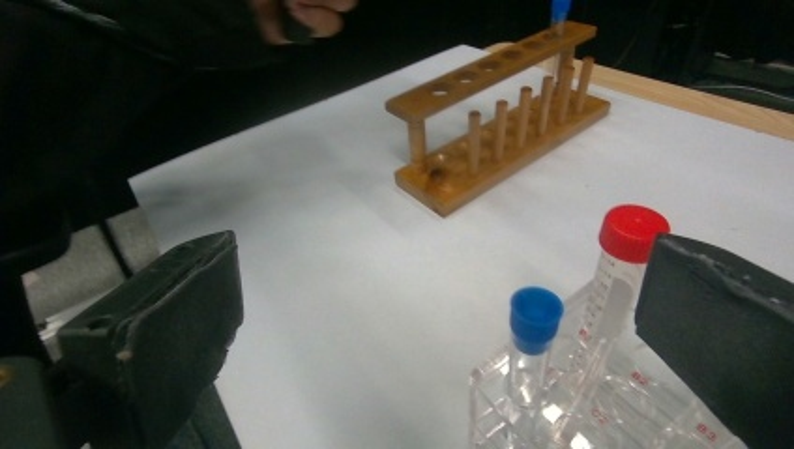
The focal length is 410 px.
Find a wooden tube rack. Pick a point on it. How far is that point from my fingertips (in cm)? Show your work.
Where the fingertips would meet: at (428, 247), depth ~ 11.2 cm
Wooden tube rack: at (450, 173), depth ~ 36.3 cm
Forward = object depth - fingertip depth = 36.3 - 11.2 = 25.1 cm
Right of the fingertips ~ 3.9 cm
Down from the fingertips ~ -5.2 cm
Straight-line distance = sqrt(forward**2 + right**2 + down**2) = sqrt(25.1**2 + 3.9**2 + (-5.2)**2) = 25.9 cm
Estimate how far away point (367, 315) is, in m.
0.277
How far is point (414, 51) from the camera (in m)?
1.421
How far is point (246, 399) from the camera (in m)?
0.241
